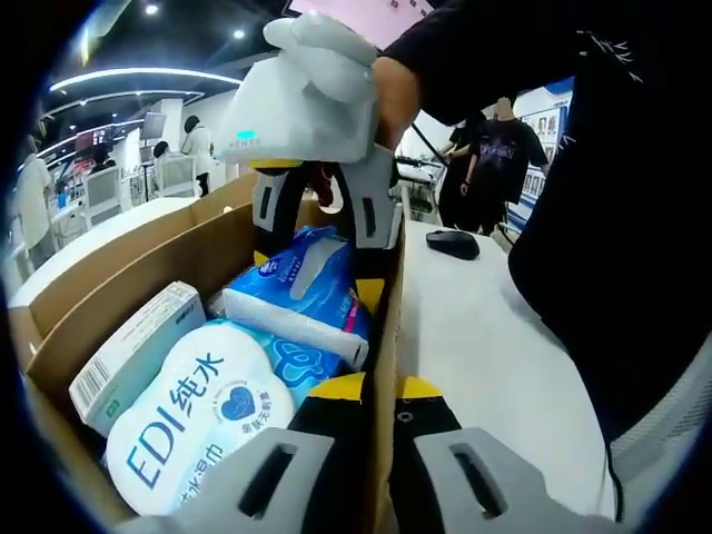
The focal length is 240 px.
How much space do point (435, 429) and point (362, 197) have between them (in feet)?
0.41

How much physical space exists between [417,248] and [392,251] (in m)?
0.24

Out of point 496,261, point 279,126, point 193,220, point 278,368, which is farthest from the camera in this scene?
point 496,261

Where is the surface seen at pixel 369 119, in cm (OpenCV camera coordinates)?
(0.0, -6.8, 9.0)

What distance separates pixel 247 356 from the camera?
90 mm

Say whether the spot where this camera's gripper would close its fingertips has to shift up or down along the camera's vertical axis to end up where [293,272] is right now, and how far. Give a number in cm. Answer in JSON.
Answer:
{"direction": "up", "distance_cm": 5.0}

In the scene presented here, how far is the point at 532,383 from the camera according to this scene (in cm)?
15.6

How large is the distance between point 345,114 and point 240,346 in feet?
0.37

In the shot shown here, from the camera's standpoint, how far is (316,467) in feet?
0.14

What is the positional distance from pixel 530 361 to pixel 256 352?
0.23 m

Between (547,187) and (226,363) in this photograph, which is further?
(547,187)

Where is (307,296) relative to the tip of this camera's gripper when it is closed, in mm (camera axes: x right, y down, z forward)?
(-34, -35, 11)

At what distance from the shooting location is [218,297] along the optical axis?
0.539ft

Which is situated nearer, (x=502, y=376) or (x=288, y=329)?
(x=288, y=329)

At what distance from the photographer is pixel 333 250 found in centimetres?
17.6

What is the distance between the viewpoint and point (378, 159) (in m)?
0.12

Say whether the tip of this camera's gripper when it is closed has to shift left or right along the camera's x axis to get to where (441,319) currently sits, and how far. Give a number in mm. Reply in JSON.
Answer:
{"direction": "right", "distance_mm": 76}

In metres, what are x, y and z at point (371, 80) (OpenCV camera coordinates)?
(0.001, -0.069, 0.064)

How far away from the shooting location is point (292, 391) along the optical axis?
0.09 meters

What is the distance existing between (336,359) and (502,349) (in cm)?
16.9

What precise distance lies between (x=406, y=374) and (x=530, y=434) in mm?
115

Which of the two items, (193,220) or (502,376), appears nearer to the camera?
(502,376)

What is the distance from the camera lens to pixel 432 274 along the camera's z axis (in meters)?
0.31

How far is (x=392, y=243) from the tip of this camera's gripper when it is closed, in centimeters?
7.4

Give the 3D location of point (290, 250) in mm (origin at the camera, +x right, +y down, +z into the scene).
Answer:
(-57, -15, 165)

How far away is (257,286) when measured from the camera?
0.427ft

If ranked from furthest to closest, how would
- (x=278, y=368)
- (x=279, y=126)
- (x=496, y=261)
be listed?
(x=496, y=261) → (x=278, y=368) → (x=279, y=126)
